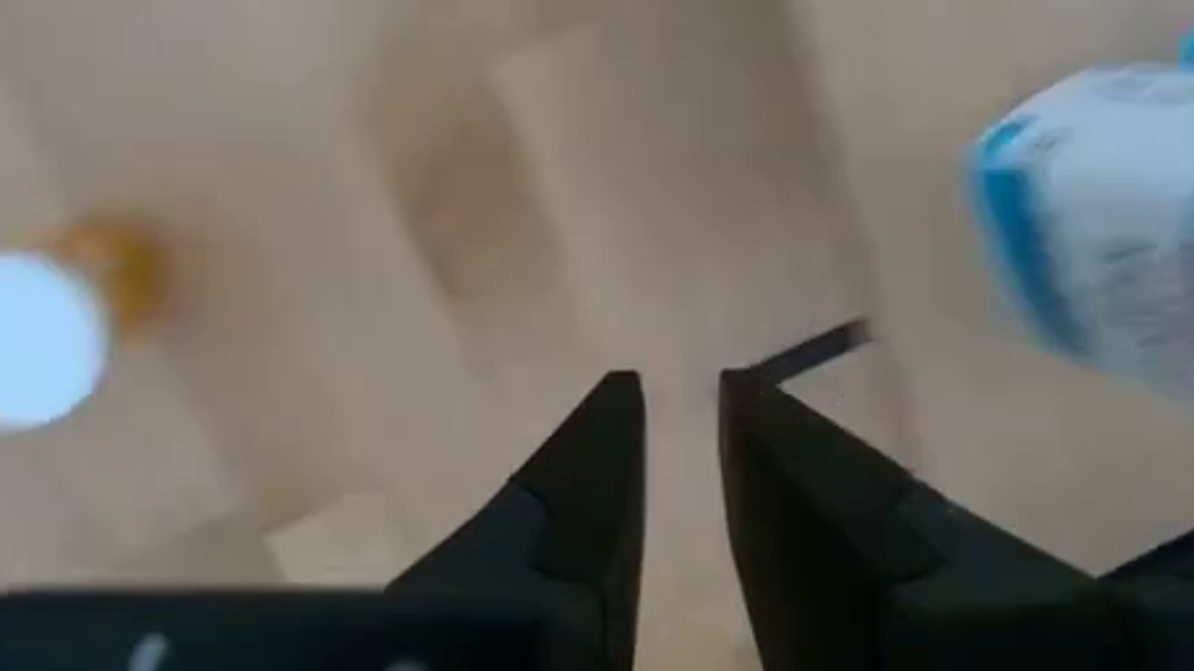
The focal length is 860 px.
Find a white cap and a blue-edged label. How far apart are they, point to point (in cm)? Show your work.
White cap: pixel (3, 345), depth ≈ 20.5 cm
Blue-edged label: pixel (1007, 204), depth ≈ 15.2 cm
Gap across the image ≈ 21.8 cm
Depth gap = 20.5 - 15.2 = 5.3 cm
Total distance = sqrt(gap across the image^2 + depth gap^2) = sqrt(21.8^2 + 5.3^2) = 22.4 cm
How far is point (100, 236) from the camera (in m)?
0.26
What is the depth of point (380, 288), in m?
0.29
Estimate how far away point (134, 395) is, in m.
0.28
